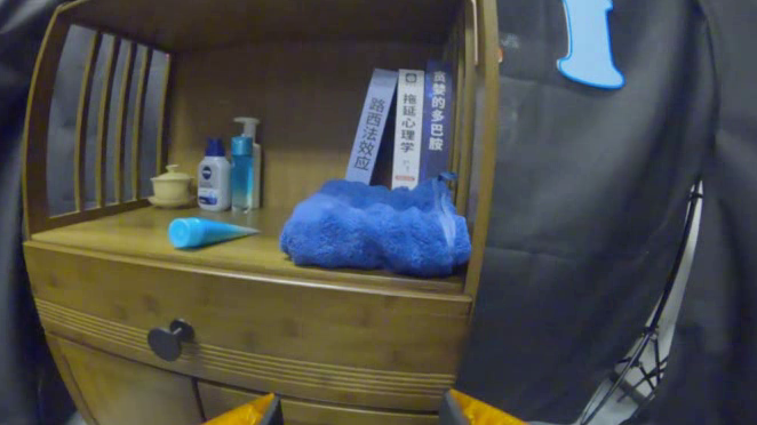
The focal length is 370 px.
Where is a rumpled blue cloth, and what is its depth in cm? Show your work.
Location: (377, 227)
Opposite edges: (282, 234), (467, 225)
Apparent span = sqrt((467 - 282)^2 + (234 - 225)^2) = 185 px
Real span ≈ 16.1 cm
Distance = focal length * real span / apparent span = 370 * 16.1 / 185 = 32.2 cm
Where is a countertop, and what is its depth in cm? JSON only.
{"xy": [138, 234], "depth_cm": 41.5}
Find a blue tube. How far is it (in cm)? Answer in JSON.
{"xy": [207, 231], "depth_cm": 37.6}
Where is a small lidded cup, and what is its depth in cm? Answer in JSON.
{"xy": [170, 189], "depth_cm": 58.9}
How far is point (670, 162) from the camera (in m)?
0.61
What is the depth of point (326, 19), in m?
0.48
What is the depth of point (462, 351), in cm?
32.6
